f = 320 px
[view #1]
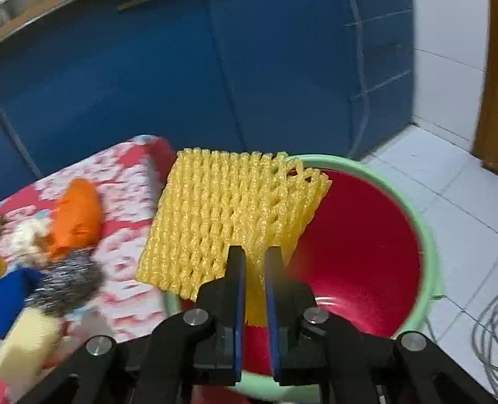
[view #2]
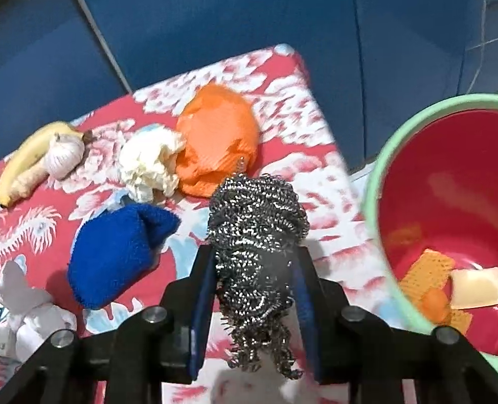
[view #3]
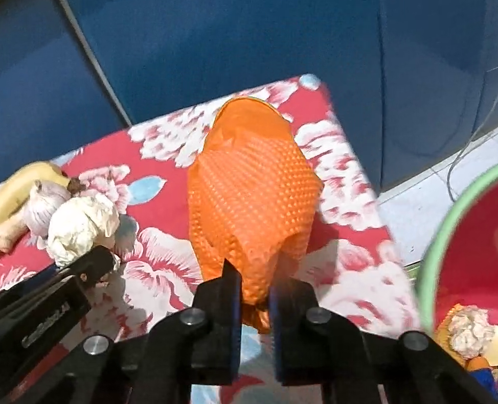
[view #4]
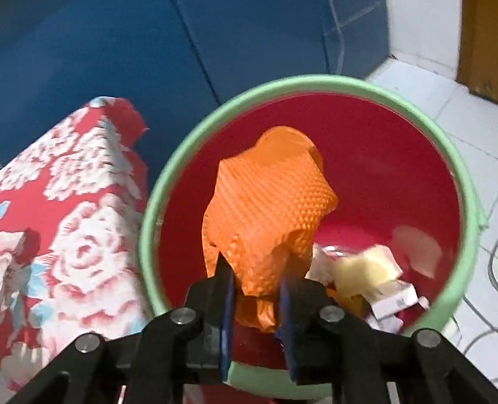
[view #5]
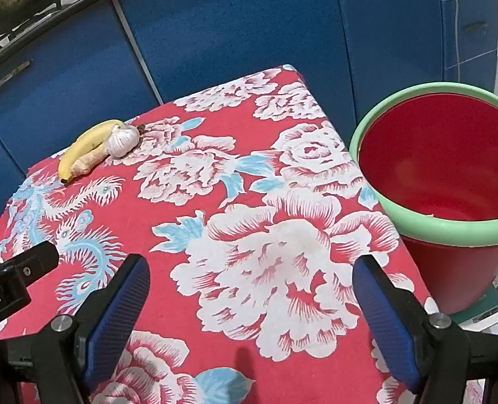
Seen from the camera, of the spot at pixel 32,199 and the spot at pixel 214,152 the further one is the spot at pixel 32,199.
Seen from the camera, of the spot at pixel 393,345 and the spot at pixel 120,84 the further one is the spot at pixel 120,84.
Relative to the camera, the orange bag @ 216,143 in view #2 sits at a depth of 0.218 metres.
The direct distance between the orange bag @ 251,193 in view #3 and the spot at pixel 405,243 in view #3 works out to 0.713 metres.
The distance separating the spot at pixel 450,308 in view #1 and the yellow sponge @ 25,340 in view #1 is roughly 0.850 metres.
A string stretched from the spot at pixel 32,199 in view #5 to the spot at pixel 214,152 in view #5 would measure 0.344 metres.
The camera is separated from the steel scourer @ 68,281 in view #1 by 0.236 metres.
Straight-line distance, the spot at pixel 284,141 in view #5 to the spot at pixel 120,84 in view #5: 0.424 metres.
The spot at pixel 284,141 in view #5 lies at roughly 0.341 metres from the camera.
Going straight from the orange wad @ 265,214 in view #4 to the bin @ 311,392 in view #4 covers 0.095 metres.
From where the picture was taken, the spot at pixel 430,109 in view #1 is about 1.068 metres away.
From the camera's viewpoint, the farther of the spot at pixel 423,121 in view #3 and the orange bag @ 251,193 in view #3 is the spot at pixel 423,121 in view #3.
